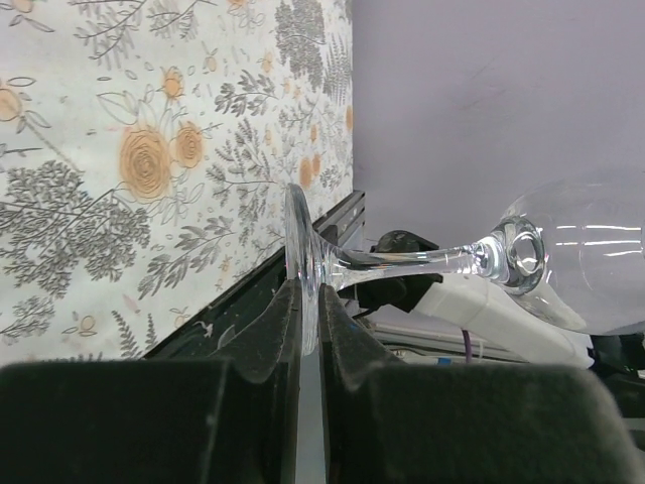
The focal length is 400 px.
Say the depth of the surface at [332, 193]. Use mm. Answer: 576 millimeters
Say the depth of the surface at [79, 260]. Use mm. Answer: 186 millimeters
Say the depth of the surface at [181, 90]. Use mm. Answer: 247 millimeters
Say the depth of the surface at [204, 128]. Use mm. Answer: 272 millimeters
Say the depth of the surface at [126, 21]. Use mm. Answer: 201 millimeters
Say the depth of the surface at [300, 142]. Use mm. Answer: 445 millimeters
